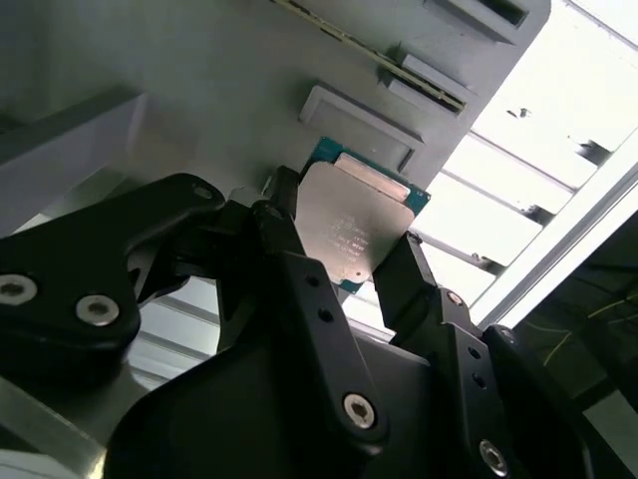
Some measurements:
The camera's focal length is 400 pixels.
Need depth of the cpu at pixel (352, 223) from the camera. I'd estimate 14.2 centimetres.
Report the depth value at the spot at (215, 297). Roughly 25.4 centimetres.
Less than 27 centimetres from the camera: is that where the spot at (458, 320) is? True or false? true
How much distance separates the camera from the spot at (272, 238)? It's about 9.7 centimetres away.
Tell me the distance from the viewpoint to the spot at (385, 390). That's 7.7 centimetres.
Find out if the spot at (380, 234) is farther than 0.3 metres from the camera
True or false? false
